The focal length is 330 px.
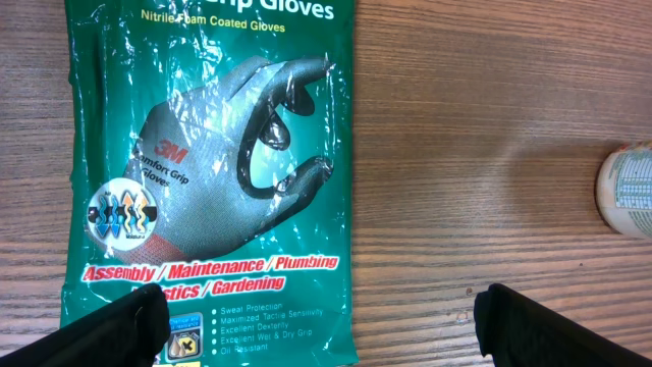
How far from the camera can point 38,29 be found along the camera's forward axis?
15.2cm

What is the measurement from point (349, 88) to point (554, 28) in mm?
159

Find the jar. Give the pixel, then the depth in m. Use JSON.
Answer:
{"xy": [627, 191], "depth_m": 0.210}

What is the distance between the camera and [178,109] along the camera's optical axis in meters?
0.15

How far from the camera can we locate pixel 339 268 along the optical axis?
17.1cm

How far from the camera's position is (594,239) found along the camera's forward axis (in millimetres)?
231

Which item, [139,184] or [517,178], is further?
[517,178]

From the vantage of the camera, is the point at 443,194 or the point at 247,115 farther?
the point at 443,194

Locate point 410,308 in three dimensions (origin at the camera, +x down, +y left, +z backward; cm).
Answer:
(7.4, -5.0, -19.7)

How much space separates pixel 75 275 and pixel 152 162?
0.06 meters

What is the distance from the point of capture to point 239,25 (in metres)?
0.15

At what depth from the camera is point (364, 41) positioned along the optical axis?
189 millimetres

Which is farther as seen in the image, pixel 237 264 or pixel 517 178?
pixel 517 178

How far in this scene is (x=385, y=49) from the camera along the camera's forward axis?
0.632ft

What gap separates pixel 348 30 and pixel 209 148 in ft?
0.31

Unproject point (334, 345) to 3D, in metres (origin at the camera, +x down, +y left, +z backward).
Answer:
(0.083, -0.004, -0.170)

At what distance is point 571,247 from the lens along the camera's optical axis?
8.90 inches

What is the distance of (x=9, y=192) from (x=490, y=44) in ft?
0.89
